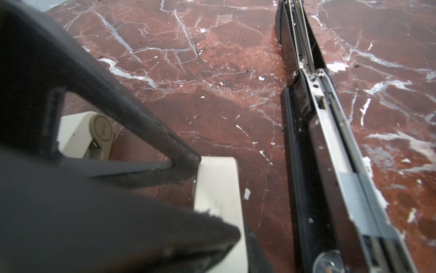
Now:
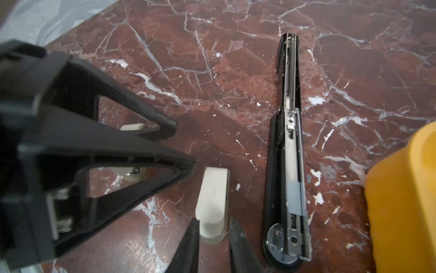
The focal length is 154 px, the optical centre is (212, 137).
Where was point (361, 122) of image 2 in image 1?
[404, 86]
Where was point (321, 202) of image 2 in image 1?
[384, 204]
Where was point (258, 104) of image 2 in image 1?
[261, 78]
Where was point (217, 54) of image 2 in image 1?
[202, 30]
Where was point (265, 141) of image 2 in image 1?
[277, 123]
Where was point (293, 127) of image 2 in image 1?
[322, 94]
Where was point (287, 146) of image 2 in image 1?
[321, 118]
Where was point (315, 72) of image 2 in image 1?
[327, 37]
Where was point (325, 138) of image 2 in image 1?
[363, 111]
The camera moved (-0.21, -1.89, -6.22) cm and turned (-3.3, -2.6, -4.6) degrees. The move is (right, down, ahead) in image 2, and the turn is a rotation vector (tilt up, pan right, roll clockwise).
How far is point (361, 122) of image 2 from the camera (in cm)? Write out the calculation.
In image 1: (404, 86)
Lens distortion: small
Without the rotation = (404, 86) rotated by (3.3, 2.6, 4.6) degrees = (431, 90)
Parallax in x = 431 - 361 = 70 px
Pixels from centre = 431 - 212 = 219 px
Depth = (focal length * move right - pixels from centre * move ahead) / parallax = (154 * (-0.21) - 219 * (-6.22)) / 70 = (-32.34 - (-1362.18)) / 70 = 1329.84 / 70 = 19.0 cm
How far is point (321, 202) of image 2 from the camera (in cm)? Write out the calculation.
In image 1: (384, 204)
Lens distortion: small
Without the rotation = (384, 204) rotated by (3.3, 2.6, 4.6) degrees = (390, 211)
Parallax in x = 390 - 321 = 69 px
Pixels from centre = 390 - 212 = 178 px
Depth = (focal length * move right - pixels from centre * move ahead) / parallax = (154 * (-0.21) - 178 * (-6.22)) / 69 = (-32.34 - (-1107.16)) / 69 = 1074.82 / 69 = 15.6 cm
